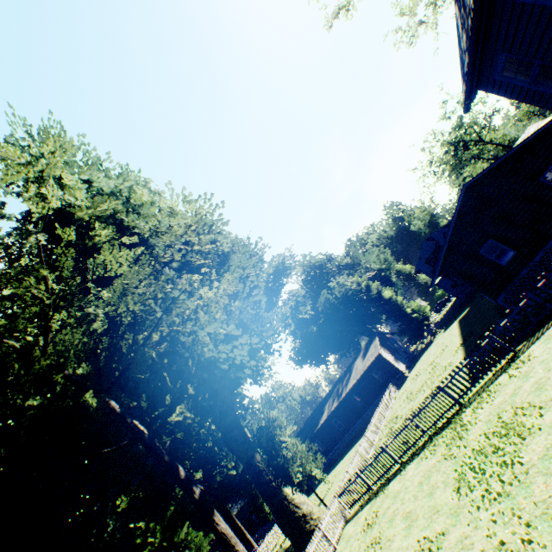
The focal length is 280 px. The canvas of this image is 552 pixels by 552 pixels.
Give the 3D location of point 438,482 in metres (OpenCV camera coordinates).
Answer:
(6.15, 7.82, 10.45)

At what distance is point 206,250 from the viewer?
15.5 metres

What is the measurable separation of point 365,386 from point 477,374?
26773 mm

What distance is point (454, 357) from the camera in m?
21.8

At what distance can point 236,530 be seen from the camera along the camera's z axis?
5116 centimetres

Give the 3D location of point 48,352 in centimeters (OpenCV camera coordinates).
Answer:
(-872, 293, 1059)

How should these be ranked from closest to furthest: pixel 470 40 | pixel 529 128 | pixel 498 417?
1. pixel 470 40
2. pixel 498 417
3. pixel 529 128

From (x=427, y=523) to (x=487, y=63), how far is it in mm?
13817

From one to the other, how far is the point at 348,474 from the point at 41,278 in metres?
21.6

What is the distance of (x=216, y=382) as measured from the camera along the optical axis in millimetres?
18922

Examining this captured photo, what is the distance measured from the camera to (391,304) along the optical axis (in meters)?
44.4

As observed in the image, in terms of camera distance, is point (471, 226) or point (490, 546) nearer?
point (490, 546)

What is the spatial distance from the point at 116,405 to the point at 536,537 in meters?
12.5

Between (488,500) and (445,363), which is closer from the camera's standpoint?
(488,500)

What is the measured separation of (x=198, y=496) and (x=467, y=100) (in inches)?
617

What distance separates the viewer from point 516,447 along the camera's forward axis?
8047mm

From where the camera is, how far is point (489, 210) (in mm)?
17406

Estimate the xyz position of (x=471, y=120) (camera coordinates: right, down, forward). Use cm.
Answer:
(3462, -2759, 4891)

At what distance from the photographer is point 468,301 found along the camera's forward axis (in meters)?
35.9

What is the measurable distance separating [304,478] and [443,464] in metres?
12.6

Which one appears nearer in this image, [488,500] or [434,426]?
[488,500]

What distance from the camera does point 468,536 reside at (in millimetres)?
7219

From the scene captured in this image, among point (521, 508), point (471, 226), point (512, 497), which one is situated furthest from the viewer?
point (471, 226)
